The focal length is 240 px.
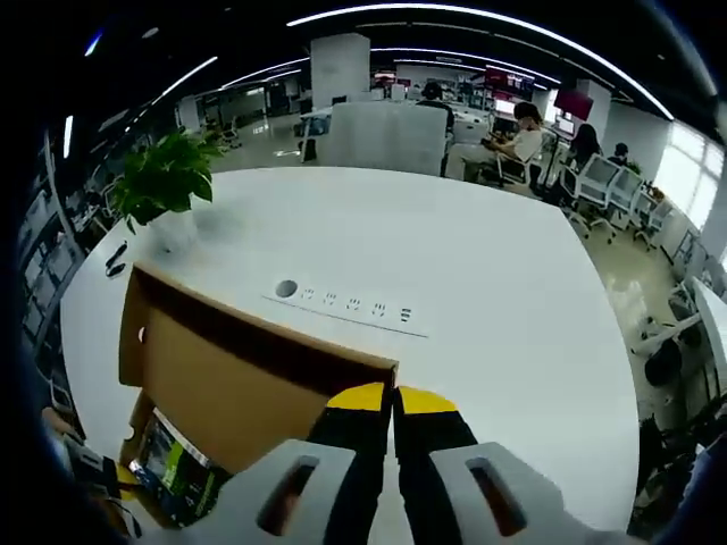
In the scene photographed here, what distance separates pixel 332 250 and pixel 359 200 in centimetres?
22.5

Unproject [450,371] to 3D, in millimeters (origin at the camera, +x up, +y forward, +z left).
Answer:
(-130, 302, -96)

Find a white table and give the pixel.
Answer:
(477, 273)

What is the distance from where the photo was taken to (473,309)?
1.233 ft

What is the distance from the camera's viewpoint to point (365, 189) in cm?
68.7

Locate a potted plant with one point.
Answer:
(159, 182)

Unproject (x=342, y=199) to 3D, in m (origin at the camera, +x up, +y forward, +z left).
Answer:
(0.220, 0.640, 0.108)

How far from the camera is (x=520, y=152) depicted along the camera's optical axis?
172.0cm

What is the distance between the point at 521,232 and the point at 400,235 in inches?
13.00

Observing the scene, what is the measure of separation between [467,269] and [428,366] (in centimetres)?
21.8

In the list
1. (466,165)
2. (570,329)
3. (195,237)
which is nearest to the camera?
(570,329)

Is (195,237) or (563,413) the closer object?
(563,413)

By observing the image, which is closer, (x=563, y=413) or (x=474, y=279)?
(x=563, y=413)

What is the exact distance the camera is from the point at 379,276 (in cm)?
43.0

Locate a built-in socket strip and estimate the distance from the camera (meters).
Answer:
[347, 304], 0.384 meters

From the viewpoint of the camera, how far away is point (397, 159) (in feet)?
2.71

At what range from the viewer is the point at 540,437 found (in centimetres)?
21.6

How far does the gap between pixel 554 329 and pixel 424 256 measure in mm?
294

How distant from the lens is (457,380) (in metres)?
0.29

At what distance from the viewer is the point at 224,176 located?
0.91 meters
